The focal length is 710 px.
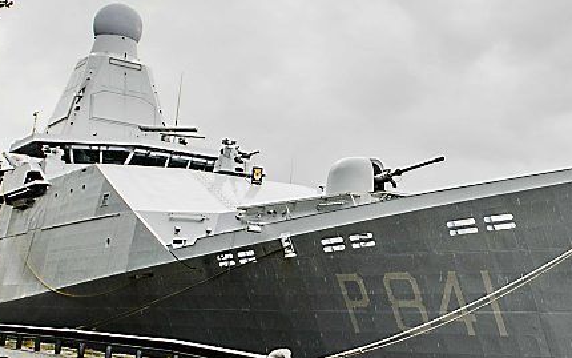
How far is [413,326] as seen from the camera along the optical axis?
32.8ft

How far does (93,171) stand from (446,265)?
991 cm

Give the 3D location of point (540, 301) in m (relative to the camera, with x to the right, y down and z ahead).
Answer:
(3.22, 1.56, 8.60)

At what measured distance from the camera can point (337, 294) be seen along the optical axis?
1095 centimetres

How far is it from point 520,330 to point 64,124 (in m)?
16.9

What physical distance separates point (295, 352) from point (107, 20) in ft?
52.5

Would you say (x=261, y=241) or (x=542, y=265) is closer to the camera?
(x=542, y=265)

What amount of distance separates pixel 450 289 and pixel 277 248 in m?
3.14

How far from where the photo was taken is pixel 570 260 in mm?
8347

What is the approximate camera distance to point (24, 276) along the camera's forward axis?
68.5 feet

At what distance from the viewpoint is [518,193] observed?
871 cm

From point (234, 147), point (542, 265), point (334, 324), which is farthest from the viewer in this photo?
point (234, 147)

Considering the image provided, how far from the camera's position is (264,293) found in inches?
480

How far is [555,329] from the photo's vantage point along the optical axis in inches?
337

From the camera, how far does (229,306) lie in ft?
43.3

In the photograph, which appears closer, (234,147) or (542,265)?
(542,265)

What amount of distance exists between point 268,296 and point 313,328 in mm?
1006

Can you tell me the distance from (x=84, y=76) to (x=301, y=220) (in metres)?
14.1

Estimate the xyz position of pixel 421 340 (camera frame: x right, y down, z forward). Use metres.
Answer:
(1.91, 2.28, 9.88)

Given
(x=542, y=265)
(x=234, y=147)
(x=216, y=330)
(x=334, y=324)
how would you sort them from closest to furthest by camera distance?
(x=542, y=265), (x=334, y=324), (x=216, y=330), (x=234, y=147)

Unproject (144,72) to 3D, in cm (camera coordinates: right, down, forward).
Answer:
(-419, -327, 2382)

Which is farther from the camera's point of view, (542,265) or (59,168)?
(59,168)

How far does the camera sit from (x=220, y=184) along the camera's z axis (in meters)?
17.9
